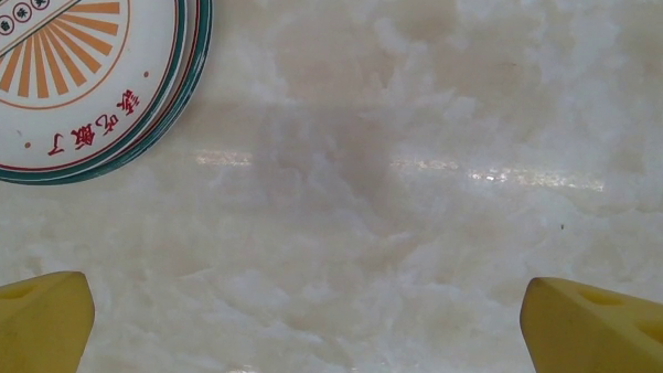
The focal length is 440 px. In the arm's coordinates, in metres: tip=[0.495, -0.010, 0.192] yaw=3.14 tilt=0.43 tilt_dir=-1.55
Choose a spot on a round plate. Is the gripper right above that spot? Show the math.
Round plate: at (68, 68)
Spot straight below the gripper: (309, 186)
Gap right in the picture ≈ -0.137 m
Gap up in the picture ≈ 0.070 m
Picture right, in the arm's axes = (cos(yaw), sin(yaw)) = (cos(3.14), sin(3.14)) = (-1.000, 0.002)
Picture up, in the arm's axes = (-sin(yaw), cos(yaw)) = (-0.002, -1.000)
Move = gap right * picture right + gap up * picture up = -0.137 * (-1.000, 0.002) + 0.070 * (-0.002, -1.000) = (0.137, -0.070) m
New position = tip + move = (0.495, -0.010) + (0.137, -0.070) = (0.632, -0.080) m
Distance to move = sqrt(0.137^2 + (-0.070)^2) = 0.154 m
Lined up (within 0.02 m)? 0.154 >= 0.02, so no
